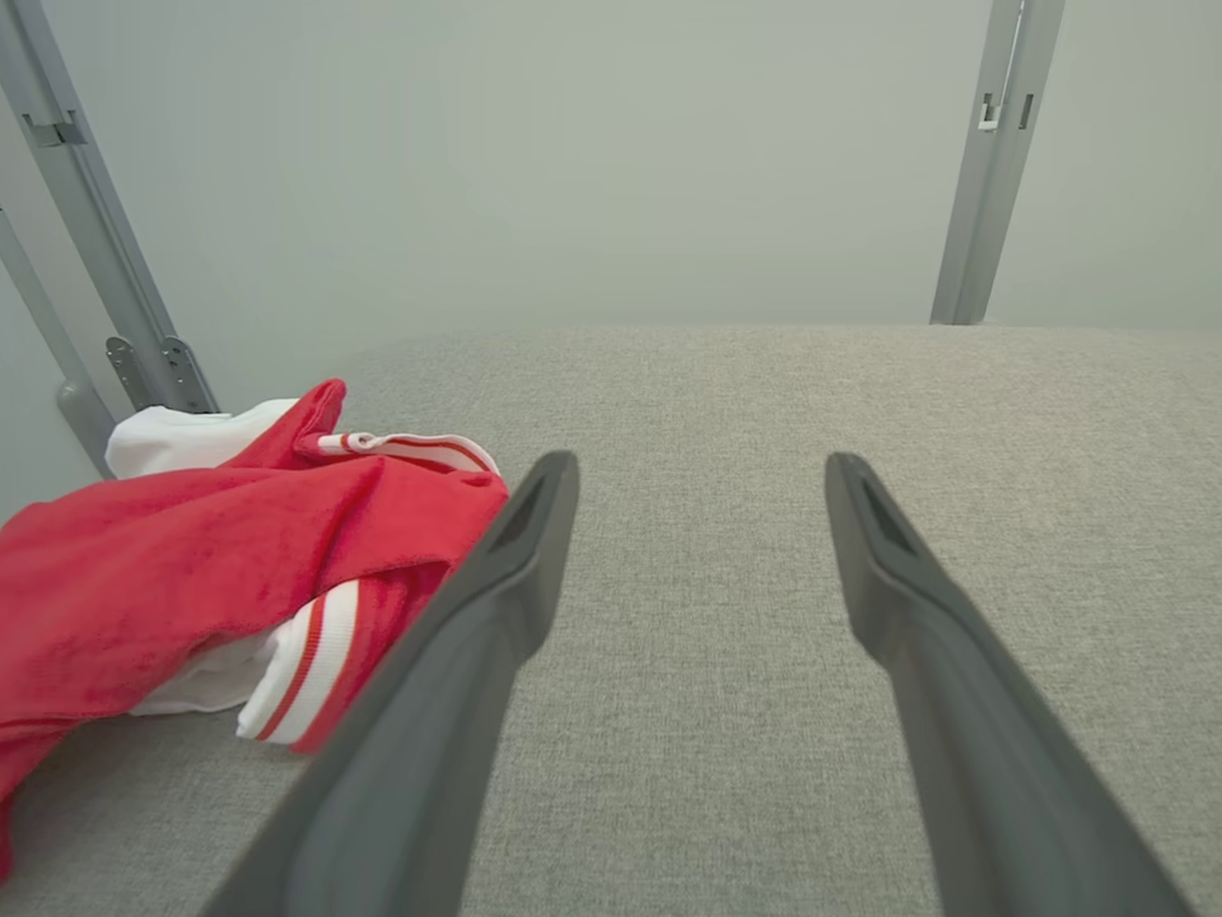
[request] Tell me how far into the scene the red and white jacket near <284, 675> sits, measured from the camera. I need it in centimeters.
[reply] 18.0
